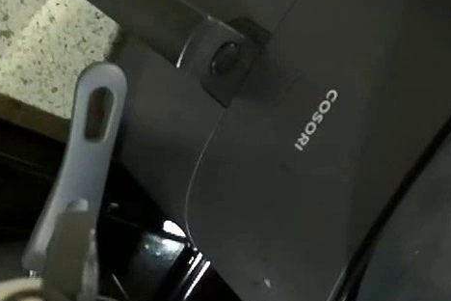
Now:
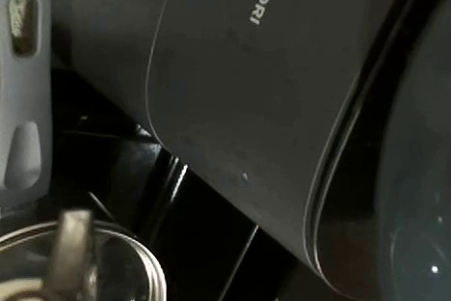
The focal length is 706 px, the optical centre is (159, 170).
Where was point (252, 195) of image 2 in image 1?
[271, 300]
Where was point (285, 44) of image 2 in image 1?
[323, 172]
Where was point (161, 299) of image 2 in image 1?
out of view
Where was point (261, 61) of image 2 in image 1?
[299, 182]
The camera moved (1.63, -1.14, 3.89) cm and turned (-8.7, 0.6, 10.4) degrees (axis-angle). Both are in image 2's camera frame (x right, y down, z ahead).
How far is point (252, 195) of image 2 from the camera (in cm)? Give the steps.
Same point in image 1: (271, 300)
Lens distortion: small
Corrected for the turn = (271, 300) rotated by (8.7, -0.6, -10.4) degrees = (274, 171)
Disparity in y = 171 - 195 = -24 px
Pixels from centre = 171 - 170 = 1 px
Depth = (focal length * move down - pixels from centre * move ahead) / disparity = (706 * (-1.14) - 1 * 3.89) / (-24) = (-804.84 - 3.89) / (-24) = -808.73 / (-24) = 33.7 cm
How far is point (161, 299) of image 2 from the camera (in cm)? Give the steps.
Same point in image 1: out of view, so can't triangulate
Depth by eye: about 49.9 cm
